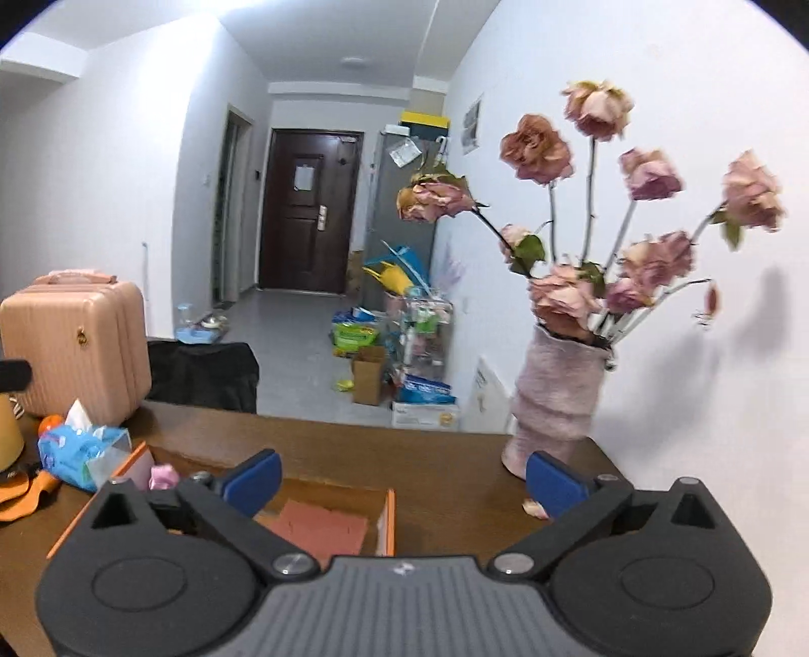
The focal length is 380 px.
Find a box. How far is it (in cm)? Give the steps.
Location: (408, 416)
Edge pixels: (392, 415), (459, 418)
Size in the image = sqrt((459 - 392)^2 + (418 - 415)^2) = 67 px
True size ≈ 30.1 cm
Distance = focal length * true size / size in the image = 380 * 30.1 / 67 = 170.7 cm
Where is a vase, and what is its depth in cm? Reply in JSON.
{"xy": [554, 402], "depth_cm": 49.1}
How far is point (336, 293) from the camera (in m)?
4.71
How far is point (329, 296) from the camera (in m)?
4.59
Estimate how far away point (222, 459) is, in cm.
50.2
